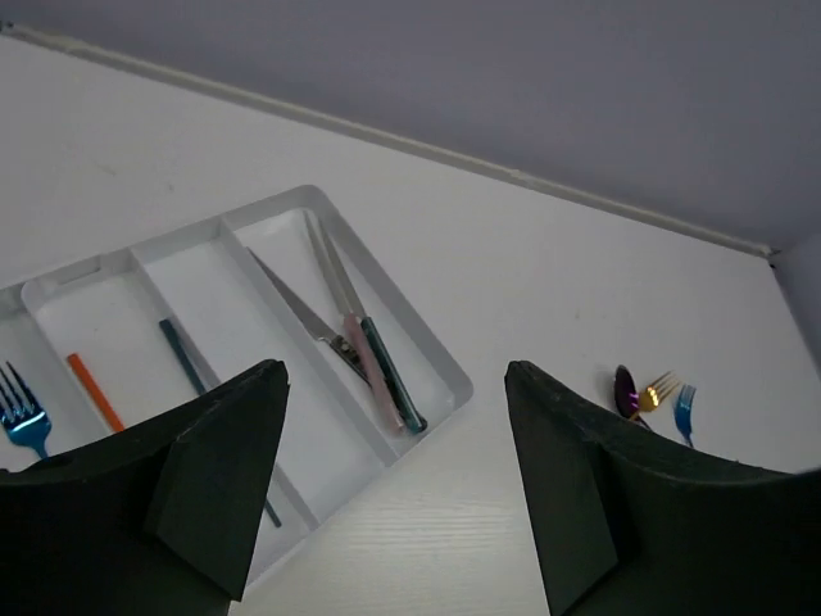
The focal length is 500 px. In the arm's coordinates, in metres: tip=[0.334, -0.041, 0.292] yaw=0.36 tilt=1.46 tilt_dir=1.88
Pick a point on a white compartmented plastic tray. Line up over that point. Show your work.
White compartmented plastic tray: pixel (98, 308)
Going straight down, the gripper lands at: (264, 524)
Gap right in the picture: about -0.153 m
Gap up in the picture: about 0.148 m
Picture right, in the arm's axes = (cos(yaw), sin(yaw)) = (cos(0.36), sin(0.36)) = (0.936, 0.352)
Picture up, in the arm's axes = (-sin(yaw), cos(yaw)) = (-0.352, 0.936)
Move = gap right * picture right + gap up * picture up = -0.153 * (0.936, 0.352) + 0.148 * (-0.352, 0.936) = (-0.195, 0.085) m
Target = tip + move = (0.334, -0.041) + (-0.195, 0.085) = (0.139, 0.044) m
Distance to move = sqrt((-0.195)^2 + 0.085^2) = 0.213 m
Lined up already (within 0.02 m)? 0.213 >= 0.02, so no
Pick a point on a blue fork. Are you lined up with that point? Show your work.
Blue fork: pixel (23, 417)
Going straight down, the gripper lands at: (264, 524)
Gap right in the picture: about -0.169 m
Gap up in the picture: about 0.055 m
Picture right, in the arm's axes = (cos(yaw), sin(yaw)) = (cos(0.36), sin(0.36)) = (0.936, 0.352)
Picture up, in the arm's axes = (-sin(yaw), cos(yaw)) = (-0.352, 0.936)
Move = gap right * picture right + gap up * picture up = -0.169 * (0.936, 0.352) + 0.055 * (-0.352, 0.936) = (-0.178, -0.008) m
Target = tip + move = (0.334, -0.041) + (-0.178, -0.008) = (0.156, -0.049) m
Distance to move = sqrt((-0.178)^2 + (-0.008)^2) = 0.178 m
Lined up (within 0.02 m)? 0.178 >= 0.02, so no
